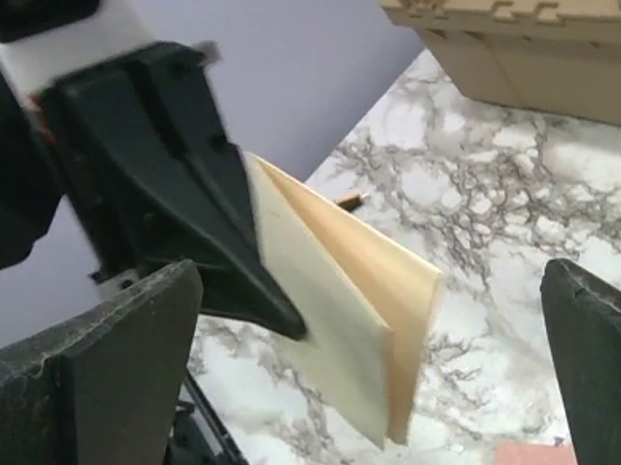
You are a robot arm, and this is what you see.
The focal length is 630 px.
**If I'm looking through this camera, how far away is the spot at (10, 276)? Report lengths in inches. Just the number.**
31.9

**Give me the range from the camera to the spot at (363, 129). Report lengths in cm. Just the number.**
88.0

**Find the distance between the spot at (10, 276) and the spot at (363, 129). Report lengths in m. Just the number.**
0.485

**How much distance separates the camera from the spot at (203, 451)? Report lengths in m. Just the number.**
0.690

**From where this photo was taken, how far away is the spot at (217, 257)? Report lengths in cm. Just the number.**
23.8

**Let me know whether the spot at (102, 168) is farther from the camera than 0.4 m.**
no

